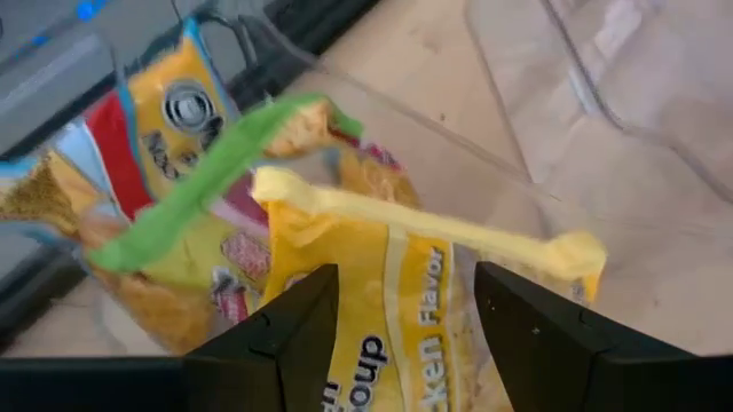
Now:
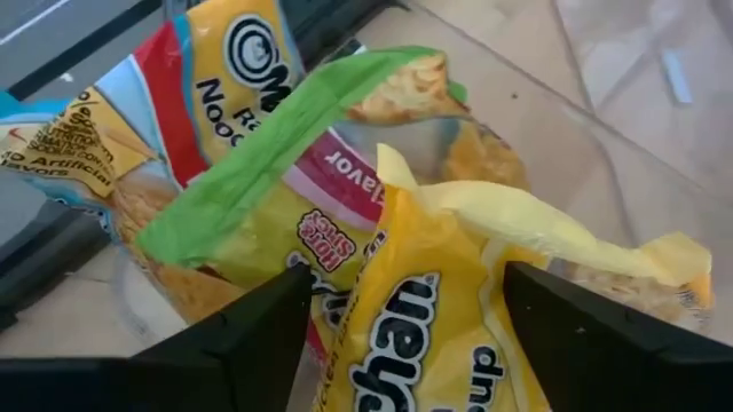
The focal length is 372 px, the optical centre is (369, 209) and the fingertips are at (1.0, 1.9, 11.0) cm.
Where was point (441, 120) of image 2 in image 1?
[326, 151]
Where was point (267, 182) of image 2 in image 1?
[198, 212]
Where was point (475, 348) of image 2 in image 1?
[365, 335]
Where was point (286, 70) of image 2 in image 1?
[219, 120]
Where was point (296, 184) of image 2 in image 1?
[222, 213]
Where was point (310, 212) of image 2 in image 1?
[235, 235]
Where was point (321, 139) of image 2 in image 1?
[242, 176]
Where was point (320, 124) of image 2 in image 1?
[240, 164]
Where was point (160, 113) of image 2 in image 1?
[108, 165]
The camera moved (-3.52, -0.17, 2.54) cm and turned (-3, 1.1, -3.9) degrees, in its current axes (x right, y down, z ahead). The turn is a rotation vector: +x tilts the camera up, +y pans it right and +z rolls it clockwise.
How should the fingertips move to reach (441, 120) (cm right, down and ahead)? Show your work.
Same point in image 1: (326, 151)
Lens distortion: small
With the camera's turn undone = (326, 151) rotated by (3, -1.1, 3.9) degrees = (323, 128)
Disparity in x = 323 - 441 = -118 px
Pixels from centre = 323 - 369 = -46 px
Depth = (focal length * move right - pixels from centre * move ahead) / disparity = (372 * (-3.52) - (-46) * 2.54) / (-118) = (-1309.44 - (-116.84)) / (-118) = -1192.6 / (-118) = 10.1 cm
Right of the camera = (x - centre x) * depth / focal length = (441 - 369) * 10.1 / 372 = 2.0 cm
Down from the camera = (y - centre y) * depth / focal length = (120 - 209) * 10.1 / 372 = -2.4 cm
From the fingertips = (right, down, depth) - fingertips = (2.0, -2.4, 10.1) - (1.0, 1.9, 11.0) = (1.0, -4.3, -0.9) cm
Between the fingers? no
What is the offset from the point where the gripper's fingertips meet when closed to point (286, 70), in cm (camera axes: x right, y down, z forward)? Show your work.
Same point in image 1: (219, 120)
Lens distortion: small
With the camera's turn undone = (219, 120) rotated by (3, -1.1, 3.9) degrees = (216, 88)
Disparity in x = 216 - 286 = -70 px
Pixels from centre = 216 - 369 = -153 px
Depth = (focal length * move right - pixels from centre * move ahead) / disparity = (372 * (-3.52) - (-153) * 2.54) / (-70) = (-1309.44 - (-388.62)) / (-70) = -920.82 / (-70) = 13.2 cm
Right of the camera = (x - centre x) * depth / focal length = (286 - 369) * 13.2 / 372 = -2.9 cm
Down from the camera = (y - centre y) * depth / focal length = (70 - 209) * 13.2 / 372 = -4.9 cm
From the fingertips = (right, down, depth) - fingertips = (-2.9, -4.9, 13.2) - (1.0, 1.9, 11.0) = (-3.9, -6.8, 2.2) cm
Between the fingers? no
